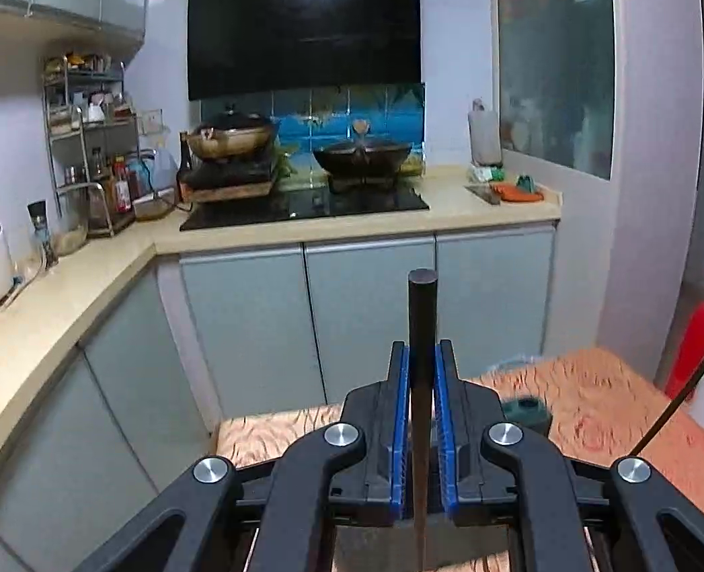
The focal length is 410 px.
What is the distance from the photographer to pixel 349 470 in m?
0.075

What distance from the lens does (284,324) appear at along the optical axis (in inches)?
47.62

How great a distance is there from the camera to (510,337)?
1.292 m

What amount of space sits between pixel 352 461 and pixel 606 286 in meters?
1.068

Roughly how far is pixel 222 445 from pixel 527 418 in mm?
413

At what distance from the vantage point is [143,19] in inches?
48.85

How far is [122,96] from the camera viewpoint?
4.148ft

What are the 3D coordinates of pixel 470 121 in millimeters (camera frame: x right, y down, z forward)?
(453, -644, 1488)

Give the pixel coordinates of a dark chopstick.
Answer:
(420, 319)

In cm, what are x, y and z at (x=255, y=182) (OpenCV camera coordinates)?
(-28.9, -29.6, 116.8)

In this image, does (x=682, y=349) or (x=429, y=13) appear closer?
(x=682, y=349)

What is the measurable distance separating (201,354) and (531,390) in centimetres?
99.8

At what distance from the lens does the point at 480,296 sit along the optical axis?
1.217 metres

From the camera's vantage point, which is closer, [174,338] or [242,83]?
[174,338]

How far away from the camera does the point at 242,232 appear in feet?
3.597

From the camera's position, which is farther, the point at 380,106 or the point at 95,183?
the point at 380,106

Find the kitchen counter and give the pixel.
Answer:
(13, 319)

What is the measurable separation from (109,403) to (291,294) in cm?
59.1

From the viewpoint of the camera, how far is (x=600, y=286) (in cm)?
95.2
